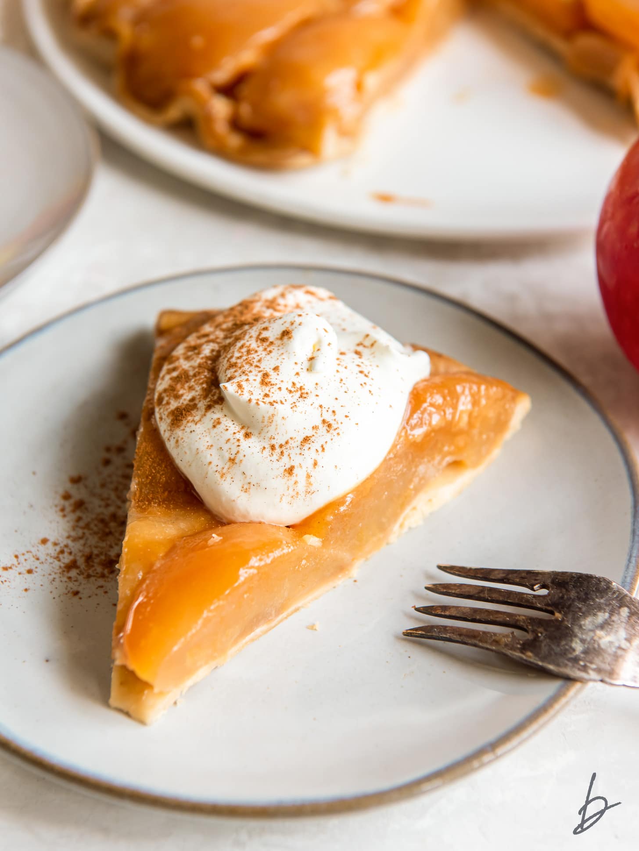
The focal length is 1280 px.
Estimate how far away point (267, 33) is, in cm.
46.9
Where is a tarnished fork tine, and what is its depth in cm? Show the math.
Pixel: (493, 596)
Edges: (426, 585), (554, 609)
Apparent size = √((554 - 426)² + (609 - 585)²) = 130 px
True size ≈ 3.1 cm
Distance from the camera = focal length × true size / apparent size = 1280 × 3.1 / 130 = 30.5 cm
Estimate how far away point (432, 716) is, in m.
0.287
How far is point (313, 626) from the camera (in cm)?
31.1
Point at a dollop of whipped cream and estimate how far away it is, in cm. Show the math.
Pixel: (283, 404)
Edges: (170, 454), (423, 352)
Apparent size = √((423 - 170)² + (454 - 352)²) = 273 px
True size ≈ 6.9 cm
Distance from the camera = focal length × true size / apparent size = 1280 × 6.9 / 273 = 32.4 cm
